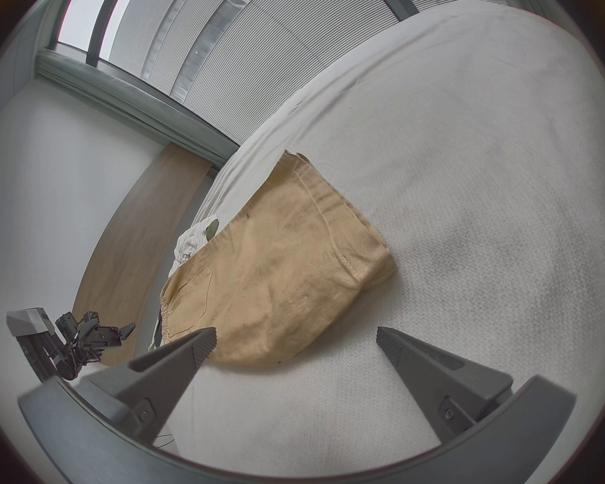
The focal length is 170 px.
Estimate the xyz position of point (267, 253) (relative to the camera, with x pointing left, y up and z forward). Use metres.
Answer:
(0.038, -0.013, 0.184)

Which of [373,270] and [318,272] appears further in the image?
[318,272]

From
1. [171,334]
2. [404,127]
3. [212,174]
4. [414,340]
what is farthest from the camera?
[212,174]

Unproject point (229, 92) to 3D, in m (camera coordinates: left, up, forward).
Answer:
(0.468, 0.973, 0.861)

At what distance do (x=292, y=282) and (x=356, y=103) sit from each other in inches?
11.12

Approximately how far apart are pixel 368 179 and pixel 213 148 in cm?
135.0

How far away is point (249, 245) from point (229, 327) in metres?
0.124

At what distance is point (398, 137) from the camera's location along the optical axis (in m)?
0.142

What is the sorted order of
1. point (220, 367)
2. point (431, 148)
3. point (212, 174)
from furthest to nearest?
1. point (212, 174)
2. point (220, 367)
3. point (431, 148)

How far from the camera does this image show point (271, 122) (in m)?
0.728

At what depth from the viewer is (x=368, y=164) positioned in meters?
0.156

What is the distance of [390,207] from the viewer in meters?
0.121

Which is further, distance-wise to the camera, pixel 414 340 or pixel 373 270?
pixel 373 270

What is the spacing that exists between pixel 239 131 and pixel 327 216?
132.7 centimetres

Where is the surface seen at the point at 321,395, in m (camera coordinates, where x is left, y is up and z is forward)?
(-0.014, -0.105, 0.094)

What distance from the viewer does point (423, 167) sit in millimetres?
113

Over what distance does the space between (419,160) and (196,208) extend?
1317 millimetres

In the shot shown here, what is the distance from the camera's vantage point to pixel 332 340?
110 mm

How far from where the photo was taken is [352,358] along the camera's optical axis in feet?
0.311

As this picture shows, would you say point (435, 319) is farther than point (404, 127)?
No

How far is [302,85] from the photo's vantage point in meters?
0.814

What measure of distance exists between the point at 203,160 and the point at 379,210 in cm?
149.9

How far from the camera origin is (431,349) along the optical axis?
2.12 inches
